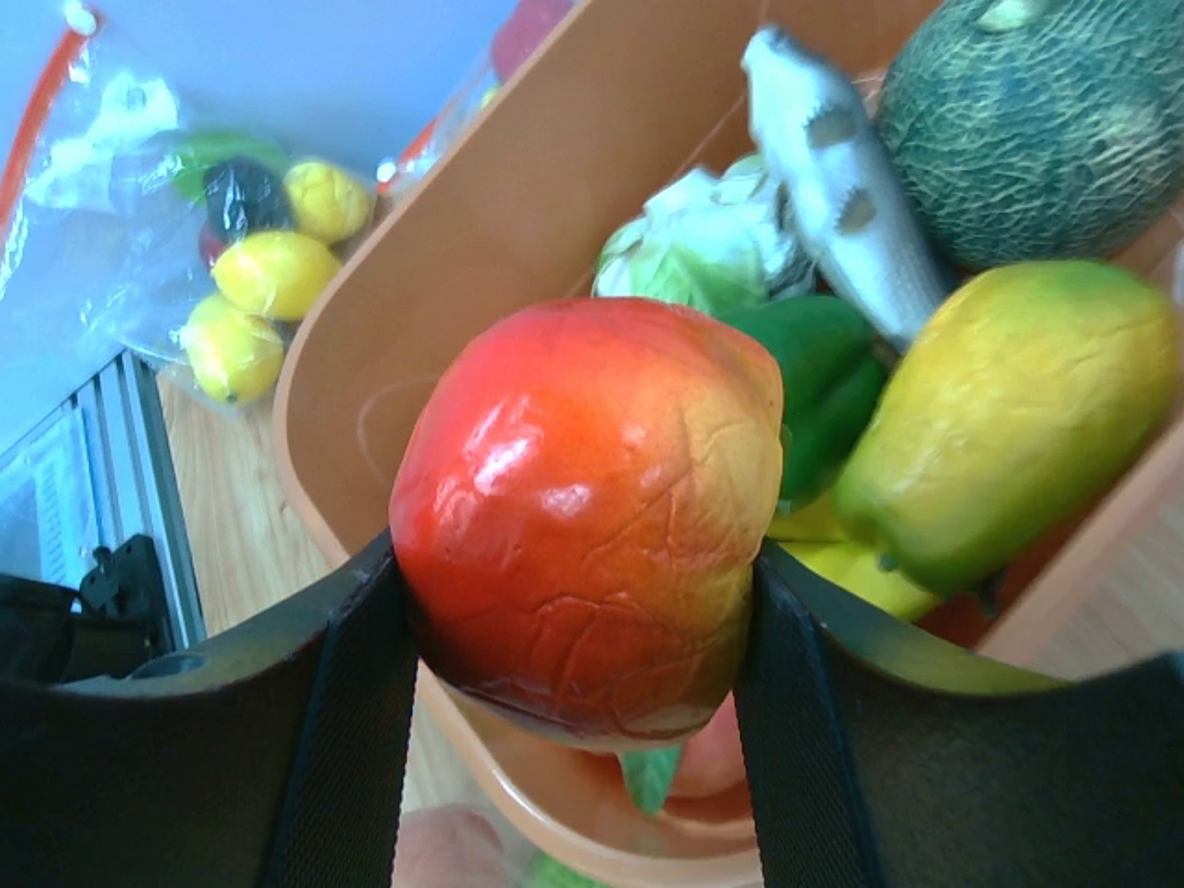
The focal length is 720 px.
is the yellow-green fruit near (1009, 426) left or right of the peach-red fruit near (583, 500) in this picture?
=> right
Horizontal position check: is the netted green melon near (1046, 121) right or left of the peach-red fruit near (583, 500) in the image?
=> right
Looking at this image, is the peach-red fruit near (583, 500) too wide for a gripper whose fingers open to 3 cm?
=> yes
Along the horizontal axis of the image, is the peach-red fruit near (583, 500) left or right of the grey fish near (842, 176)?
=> left
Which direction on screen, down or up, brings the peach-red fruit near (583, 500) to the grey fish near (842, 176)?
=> up
